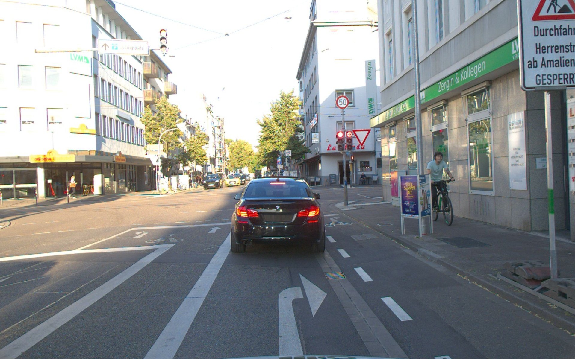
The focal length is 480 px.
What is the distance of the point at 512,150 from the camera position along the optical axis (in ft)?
34.4

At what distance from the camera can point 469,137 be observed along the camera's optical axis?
12.8 meters

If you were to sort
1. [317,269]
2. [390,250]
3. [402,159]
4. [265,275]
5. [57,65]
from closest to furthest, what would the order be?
[265,275] < [317,269] < [390,250] < [402,159] < [57,65]

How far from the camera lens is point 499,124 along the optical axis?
11134 millimetres

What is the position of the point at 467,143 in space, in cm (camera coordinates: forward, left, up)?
(1292, -468, 83)

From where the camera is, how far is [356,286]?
682 cm

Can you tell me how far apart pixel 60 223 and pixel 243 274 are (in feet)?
42.6

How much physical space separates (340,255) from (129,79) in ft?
153

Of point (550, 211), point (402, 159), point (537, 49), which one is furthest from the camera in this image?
point (402, 159)

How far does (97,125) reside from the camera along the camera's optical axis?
4103cm

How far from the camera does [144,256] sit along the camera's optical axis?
9.41 m

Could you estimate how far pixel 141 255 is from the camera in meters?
9.55

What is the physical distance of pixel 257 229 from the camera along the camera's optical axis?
8.77 m

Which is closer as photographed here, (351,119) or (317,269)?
(317,269)

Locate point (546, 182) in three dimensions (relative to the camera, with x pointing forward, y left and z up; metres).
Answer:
(9.87, -5.18, -0.12)

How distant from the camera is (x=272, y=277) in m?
7.40

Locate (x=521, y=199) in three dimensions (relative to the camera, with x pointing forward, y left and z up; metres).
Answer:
(10.26, -4.86, -0.46)

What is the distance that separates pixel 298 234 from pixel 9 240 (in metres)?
9.26

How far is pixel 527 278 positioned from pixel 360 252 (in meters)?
3.92

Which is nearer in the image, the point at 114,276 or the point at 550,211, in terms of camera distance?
the point at 114,276

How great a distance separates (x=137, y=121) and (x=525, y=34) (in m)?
51.9

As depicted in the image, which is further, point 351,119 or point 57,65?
point 351,119

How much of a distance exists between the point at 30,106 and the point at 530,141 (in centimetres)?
3648
